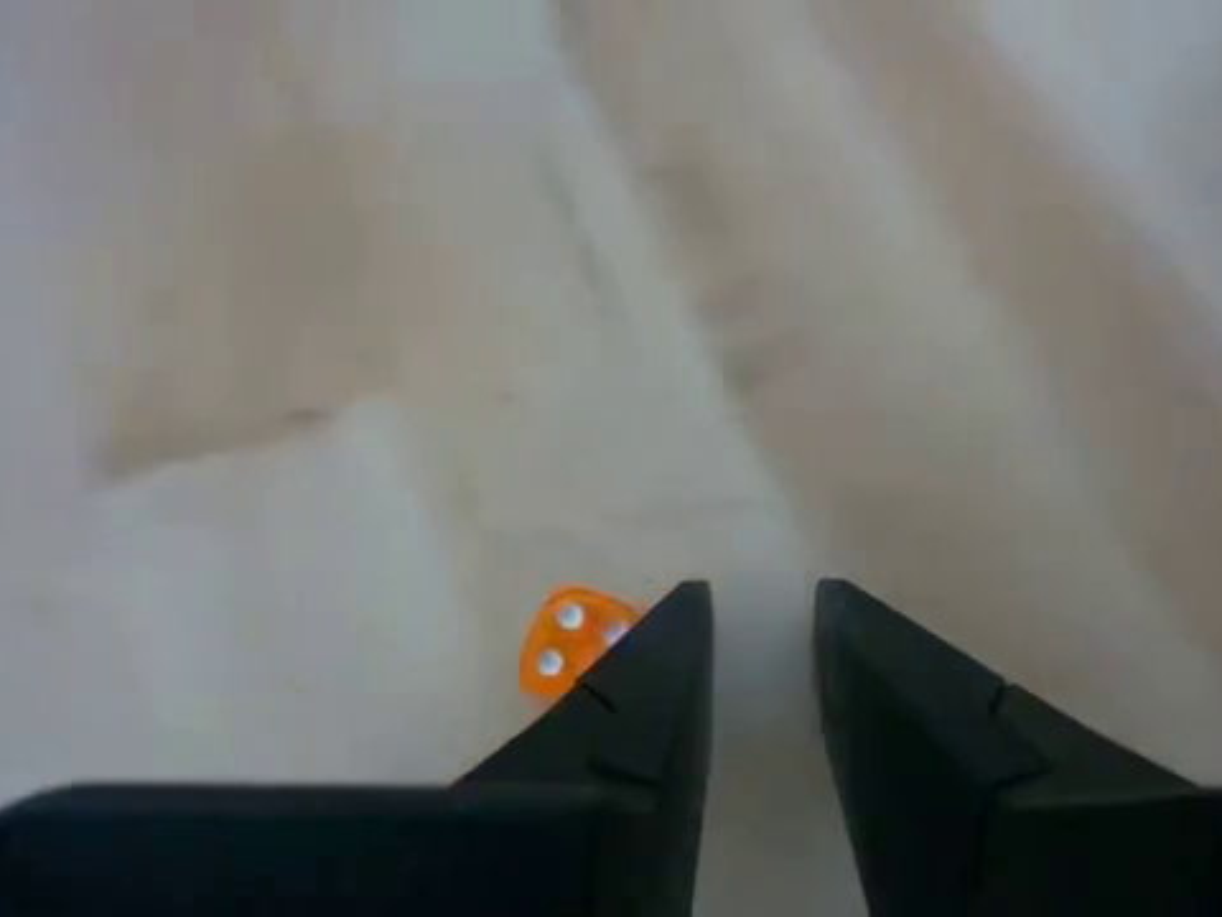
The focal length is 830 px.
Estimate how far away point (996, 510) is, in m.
0.12
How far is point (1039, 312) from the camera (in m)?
0.13
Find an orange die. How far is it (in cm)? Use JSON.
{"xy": [584, 620], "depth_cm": 10.9}
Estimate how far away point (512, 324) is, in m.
0.13
